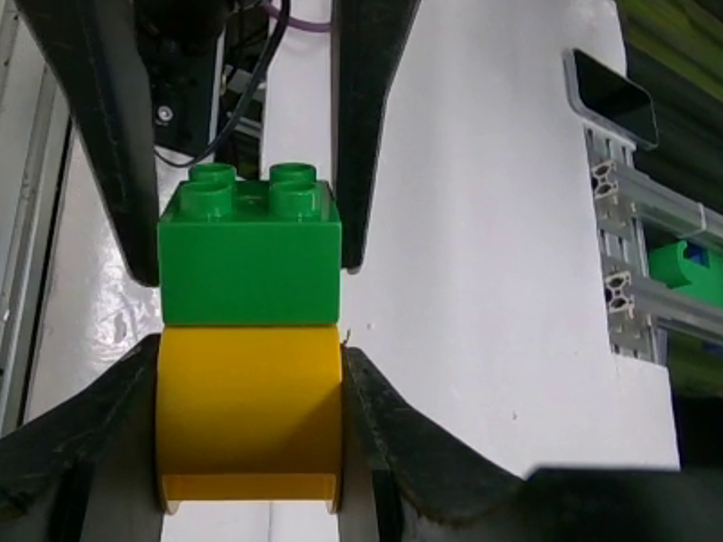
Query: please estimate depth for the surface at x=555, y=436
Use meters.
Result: About 0.600 m from the camera.
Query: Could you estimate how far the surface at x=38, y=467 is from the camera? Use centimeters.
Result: Close to 7.6 cm.
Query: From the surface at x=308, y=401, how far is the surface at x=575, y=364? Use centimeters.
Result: Around 56.3 cm.
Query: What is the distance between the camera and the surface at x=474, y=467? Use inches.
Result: Somewhere near 3.3 in.
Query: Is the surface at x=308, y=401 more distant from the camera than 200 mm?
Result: no
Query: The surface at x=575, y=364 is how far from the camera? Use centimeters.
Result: 64.6 cm, roughly.
